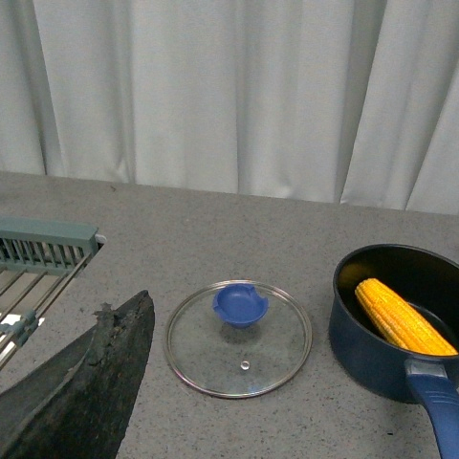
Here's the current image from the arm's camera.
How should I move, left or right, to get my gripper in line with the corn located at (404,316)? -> right
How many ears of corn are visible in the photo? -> There is one ear of corn visible.
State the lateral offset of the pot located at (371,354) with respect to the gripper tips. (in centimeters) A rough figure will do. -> right by 8cm
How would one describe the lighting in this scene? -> Soft, fairly even lighting.
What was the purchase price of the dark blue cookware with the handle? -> The purchase price cannot be determined from the photo.
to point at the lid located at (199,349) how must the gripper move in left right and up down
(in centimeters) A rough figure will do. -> left by 9cm, down by 26cm
